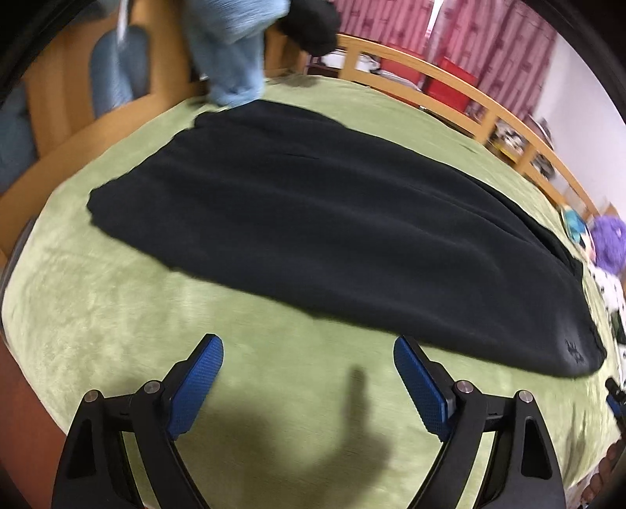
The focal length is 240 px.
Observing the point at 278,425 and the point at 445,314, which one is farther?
the point at 445,314

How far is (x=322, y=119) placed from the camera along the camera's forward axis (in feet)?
1.18

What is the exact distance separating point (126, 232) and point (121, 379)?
12.1cm

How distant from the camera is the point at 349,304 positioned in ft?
0.53

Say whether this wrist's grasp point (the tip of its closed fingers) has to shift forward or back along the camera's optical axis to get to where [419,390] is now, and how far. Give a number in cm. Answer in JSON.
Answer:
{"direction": "back", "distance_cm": 5.5}

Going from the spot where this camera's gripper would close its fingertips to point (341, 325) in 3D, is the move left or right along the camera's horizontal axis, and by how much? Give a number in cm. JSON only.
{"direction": "right", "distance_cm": 2.2}

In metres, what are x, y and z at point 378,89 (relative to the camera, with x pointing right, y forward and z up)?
(0.296, 0.765, 0.771)

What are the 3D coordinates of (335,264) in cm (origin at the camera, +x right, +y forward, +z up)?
(2.1, 18.1, 0.6)

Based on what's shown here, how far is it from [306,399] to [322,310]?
6.0 centimetres

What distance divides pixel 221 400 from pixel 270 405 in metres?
0.03

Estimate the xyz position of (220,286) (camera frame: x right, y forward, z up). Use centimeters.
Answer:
(-6.1, 15.7, -0.9)

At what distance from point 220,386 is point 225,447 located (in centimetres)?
3.6

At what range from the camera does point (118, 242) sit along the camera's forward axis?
154mm

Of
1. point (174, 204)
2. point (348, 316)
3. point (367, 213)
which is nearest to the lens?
point (348, 316)

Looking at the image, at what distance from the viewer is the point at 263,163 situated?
233mm

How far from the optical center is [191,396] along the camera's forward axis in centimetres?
7.4

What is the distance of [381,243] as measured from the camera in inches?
7.74

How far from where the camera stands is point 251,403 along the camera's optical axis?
116 mm

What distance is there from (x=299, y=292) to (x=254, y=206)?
0.284 ft

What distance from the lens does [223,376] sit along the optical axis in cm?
12.1

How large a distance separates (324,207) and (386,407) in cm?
16.8

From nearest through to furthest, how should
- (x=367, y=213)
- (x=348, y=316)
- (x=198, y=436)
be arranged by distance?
(x=198, y=436) → (x=348, y=316) → (x=367, y=213)

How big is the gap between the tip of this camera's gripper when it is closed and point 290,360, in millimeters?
21

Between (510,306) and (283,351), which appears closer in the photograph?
(283,351)

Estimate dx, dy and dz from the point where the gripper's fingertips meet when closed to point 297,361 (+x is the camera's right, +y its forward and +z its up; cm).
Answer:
(-0.7, 0.7, -1.9)

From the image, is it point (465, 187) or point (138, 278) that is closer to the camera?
point (138, 278)

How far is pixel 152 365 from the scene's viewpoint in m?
0.11
